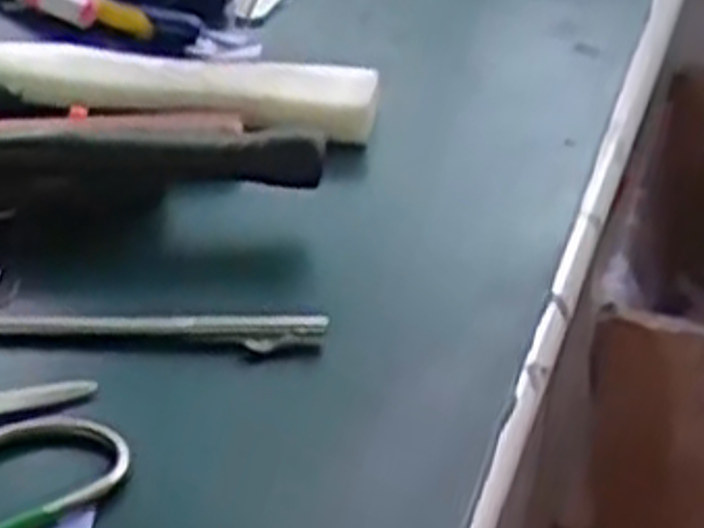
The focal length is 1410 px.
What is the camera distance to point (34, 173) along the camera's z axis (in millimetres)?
561

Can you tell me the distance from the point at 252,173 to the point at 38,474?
0.521 ft

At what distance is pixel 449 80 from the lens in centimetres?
71.9

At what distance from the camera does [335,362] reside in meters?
0.535

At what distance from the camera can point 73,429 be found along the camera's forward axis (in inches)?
18.92

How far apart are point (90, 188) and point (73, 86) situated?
0.092m

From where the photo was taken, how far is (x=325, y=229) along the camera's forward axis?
1.935 feet

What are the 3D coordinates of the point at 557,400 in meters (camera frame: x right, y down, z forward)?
(0.148, 0.099, 1.070)

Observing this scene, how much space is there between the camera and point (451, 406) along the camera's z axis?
51.8cm

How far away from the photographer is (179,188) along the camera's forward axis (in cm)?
57.7

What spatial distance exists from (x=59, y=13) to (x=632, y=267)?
540 mm

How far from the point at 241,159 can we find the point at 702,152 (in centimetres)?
80.3

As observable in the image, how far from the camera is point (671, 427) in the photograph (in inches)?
41.85

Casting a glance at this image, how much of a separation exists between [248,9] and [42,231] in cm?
22.3

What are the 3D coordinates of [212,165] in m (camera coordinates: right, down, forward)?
(-0.056, -0.040, 0.567)

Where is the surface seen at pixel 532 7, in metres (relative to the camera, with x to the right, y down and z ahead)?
(0.093, -0.134, 0.752)

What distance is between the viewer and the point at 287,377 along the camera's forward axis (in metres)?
0.528
